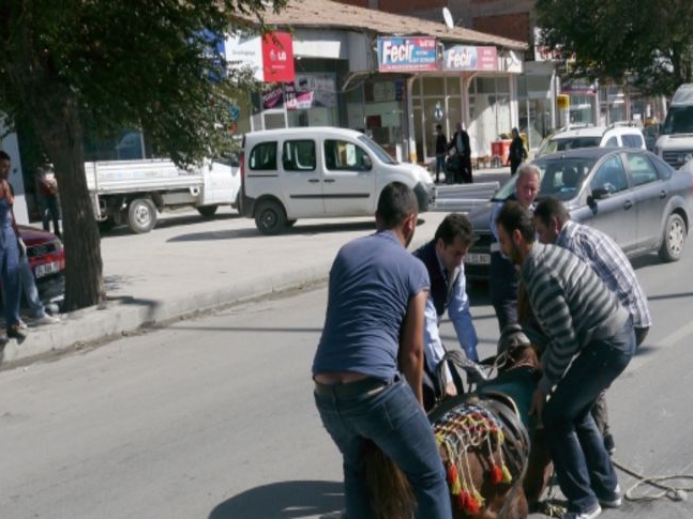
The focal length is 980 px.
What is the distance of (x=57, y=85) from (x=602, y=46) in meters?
24.2

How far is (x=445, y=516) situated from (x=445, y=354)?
1112 mm

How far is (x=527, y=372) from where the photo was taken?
4894 mm

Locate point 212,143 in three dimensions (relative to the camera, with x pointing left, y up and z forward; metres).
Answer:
(1.77, 1.53, 12.93)

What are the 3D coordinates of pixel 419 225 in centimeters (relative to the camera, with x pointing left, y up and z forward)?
(-141, 66, 1889)

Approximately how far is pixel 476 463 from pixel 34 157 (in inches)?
770

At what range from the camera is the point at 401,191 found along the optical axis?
164 inches

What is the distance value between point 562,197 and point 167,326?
4956mm

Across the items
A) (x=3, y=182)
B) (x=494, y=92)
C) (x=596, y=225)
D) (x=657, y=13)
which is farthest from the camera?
(x=494, y=92)

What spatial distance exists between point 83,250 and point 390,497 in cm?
787

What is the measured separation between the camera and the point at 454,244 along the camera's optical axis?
4.82 meters

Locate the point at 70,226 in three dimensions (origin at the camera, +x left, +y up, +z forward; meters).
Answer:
(3.13, 0.38, 11.13)

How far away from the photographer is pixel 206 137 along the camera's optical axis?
12805 mm

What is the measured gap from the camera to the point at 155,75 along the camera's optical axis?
37.0 feet

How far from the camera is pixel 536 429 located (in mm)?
4920

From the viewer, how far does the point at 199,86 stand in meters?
12.1

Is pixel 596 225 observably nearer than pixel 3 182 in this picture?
No

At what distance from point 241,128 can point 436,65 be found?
753 cm

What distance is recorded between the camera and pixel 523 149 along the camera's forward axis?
25616 mm

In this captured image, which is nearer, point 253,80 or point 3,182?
point 3,182

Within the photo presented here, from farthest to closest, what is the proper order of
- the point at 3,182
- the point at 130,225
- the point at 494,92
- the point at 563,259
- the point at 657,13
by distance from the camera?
the point at 494,92, the point at 657,13, the point at 130,225, the point at 3,182, the point at 563,259

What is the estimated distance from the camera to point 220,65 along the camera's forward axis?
1251cm

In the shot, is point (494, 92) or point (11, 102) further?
point (494, 92)
